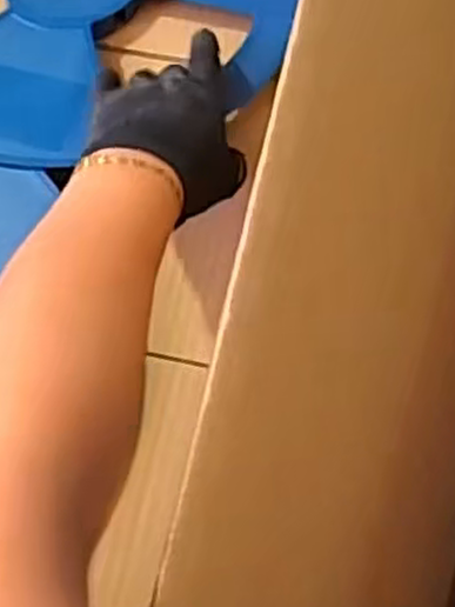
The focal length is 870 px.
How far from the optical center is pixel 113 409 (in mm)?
317

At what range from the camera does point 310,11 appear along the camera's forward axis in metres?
0.377

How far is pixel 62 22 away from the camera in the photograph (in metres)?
0.580

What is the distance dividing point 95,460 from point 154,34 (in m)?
0.386

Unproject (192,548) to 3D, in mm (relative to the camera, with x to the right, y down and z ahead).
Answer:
(-12, 82, 307)

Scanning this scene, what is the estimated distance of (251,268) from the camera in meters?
0.338

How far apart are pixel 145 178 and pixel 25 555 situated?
20.7 centimetres

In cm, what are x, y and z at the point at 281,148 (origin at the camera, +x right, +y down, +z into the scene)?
(2.2, -6.4, 35.5)

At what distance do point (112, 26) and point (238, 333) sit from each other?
1.148ft

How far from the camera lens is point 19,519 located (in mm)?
254

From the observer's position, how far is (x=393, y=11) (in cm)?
42.2

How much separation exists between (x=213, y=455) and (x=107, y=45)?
38.0 centimetres

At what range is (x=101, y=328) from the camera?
0.331m

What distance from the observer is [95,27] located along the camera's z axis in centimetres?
58.5

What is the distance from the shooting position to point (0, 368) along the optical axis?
29.6 centimetres

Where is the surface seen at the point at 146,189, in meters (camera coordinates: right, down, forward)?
(-0.038, -0.054, 0.406)
